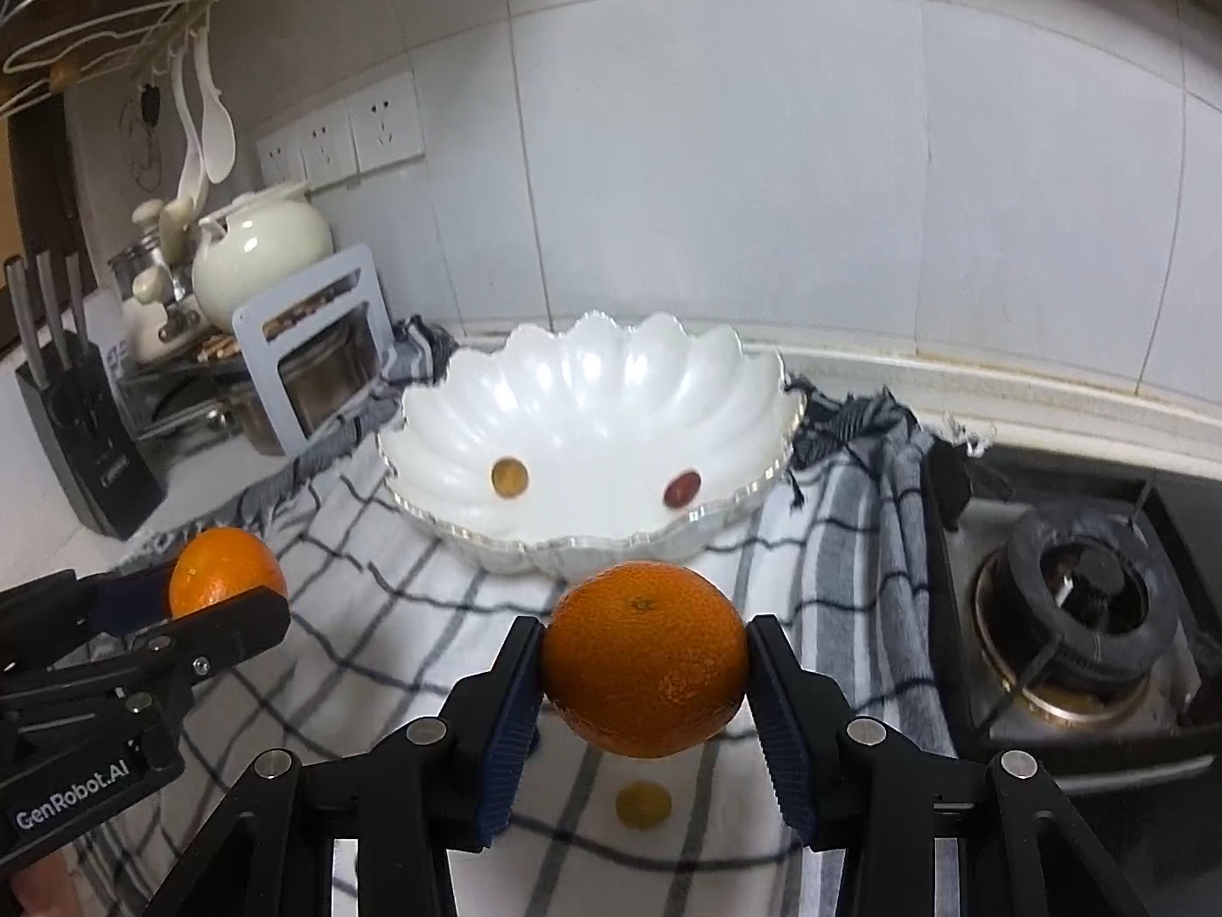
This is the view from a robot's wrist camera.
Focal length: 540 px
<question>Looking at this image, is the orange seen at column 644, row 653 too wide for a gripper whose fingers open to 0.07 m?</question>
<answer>No</answer>
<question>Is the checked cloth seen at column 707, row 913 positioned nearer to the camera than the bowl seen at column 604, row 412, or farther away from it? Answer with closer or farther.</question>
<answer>Closer</answer>
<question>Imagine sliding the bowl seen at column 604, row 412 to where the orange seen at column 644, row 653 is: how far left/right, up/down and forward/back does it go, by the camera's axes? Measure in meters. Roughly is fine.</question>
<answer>0.03 m to the right, 0.09 m down, 0.34 m back</answer>
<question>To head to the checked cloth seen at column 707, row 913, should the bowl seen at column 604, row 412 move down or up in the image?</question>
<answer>Down</answer>
